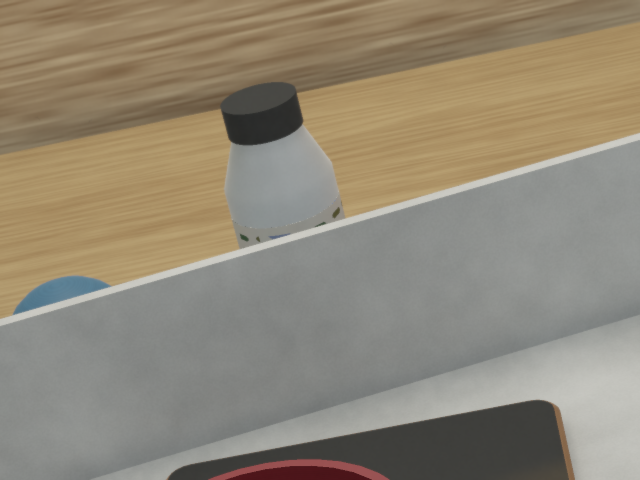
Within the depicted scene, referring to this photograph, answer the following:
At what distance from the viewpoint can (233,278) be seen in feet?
2.24

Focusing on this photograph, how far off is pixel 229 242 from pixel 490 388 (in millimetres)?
212

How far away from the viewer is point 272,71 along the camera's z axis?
3.431 ft

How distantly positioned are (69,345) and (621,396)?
202mm

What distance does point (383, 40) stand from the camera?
3.404 feet

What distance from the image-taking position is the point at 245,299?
2.250 feet

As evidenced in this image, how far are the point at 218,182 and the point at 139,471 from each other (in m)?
0.27

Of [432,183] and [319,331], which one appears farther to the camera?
[432,183]

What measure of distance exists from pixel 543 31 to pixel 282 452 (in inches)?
17.04

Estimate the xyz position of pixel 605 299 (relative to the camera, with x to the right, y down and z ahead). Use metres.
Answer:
(0.110, 0.023, 0.716)

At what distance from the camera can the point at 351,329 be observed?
0.70 metres

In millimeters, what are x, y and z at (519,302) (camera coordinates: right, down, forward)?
(76, 24, 709)

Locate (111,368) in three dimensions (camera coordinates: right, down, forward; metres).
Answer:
(-0.077, 0.047, 0.686)

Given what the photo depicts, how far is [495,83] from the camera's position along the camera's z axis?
97.6cm

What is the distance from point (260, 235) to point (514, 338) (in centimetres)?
10.6

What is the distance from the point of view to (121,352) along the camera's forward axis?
684 mm

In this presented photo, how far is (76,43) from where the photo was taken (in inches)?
40.91

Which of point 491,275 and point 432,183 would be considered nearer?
point 491,275

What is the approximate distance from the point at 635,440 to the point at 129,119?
488mm

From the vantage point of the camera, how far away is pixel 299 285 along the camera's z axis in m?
0.69

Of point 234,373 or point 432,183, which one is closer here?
point 234,373
